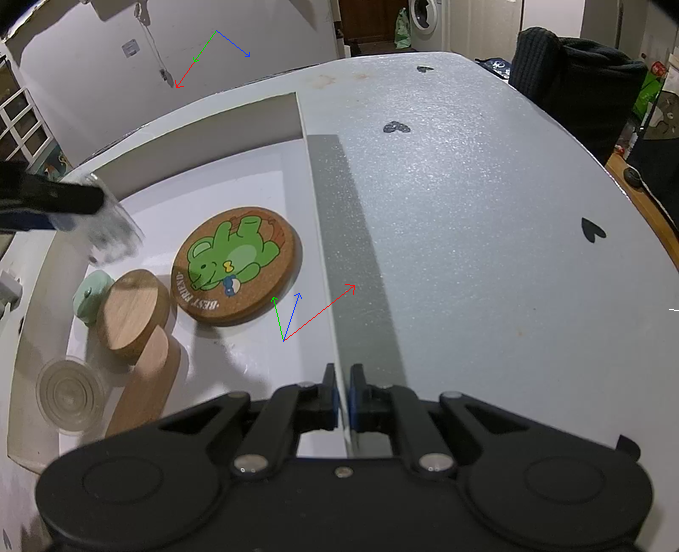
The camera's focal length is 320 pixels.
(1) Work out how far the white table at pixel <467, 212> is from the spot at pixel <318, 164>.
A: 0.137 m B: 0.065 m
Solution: A
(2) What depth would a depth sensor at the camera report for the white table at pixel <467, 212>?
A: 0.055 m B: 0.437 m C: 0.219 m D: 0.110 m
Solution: C
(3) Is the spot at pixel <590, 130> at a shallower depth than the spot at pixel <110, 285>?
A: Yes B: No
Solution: B
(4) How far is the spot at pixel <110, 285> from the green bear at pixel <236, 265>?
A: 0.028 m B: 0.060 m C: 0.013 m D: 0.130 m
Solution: D
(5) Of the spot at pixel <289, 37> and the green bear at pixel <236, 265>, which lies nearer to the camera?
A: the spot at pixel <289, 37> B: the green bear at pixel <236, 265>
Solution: B
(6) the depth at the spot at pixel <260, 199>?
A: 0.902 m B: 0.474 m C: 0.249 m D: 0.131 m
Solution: C
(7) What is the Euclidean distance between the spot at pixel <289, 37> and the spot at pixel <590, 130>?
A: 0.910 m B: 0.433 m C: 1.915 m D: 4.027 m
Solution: A
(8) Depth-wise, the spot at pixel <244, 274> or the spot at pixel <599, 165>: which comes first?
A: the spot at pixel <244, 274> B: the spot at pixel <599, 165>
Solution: A
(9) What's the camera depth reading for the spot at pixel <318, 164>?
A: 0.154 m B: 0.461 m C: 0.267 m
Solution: C
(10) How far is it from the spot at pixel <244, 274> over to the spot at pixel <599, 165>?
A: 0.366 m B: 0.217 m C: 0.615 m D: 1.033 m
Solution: A
